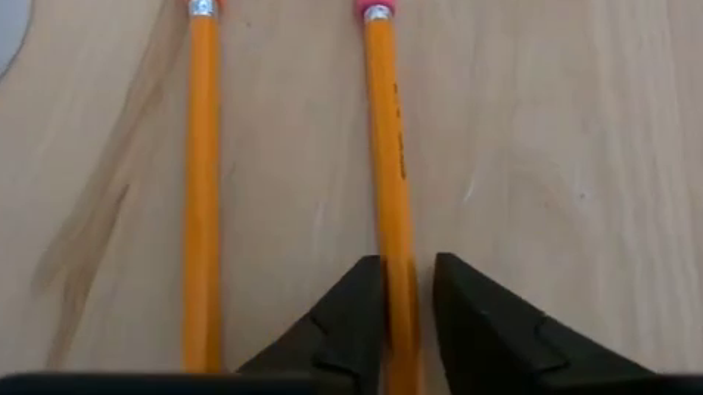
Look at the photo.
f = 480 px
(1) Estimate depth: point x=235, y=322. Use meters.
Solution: about 0.075 m
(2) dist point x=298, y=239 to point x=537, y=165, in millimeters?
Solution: about 43 mm
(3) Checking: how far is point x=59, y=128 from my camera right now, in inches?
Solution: about 3.3 in
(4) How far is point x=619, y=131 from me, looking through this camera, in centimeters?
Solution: about 8.5 cm
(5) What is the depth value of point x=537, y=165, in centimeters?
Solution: about 8.2 cm
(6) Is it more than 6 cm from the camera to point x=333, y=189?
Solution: yep
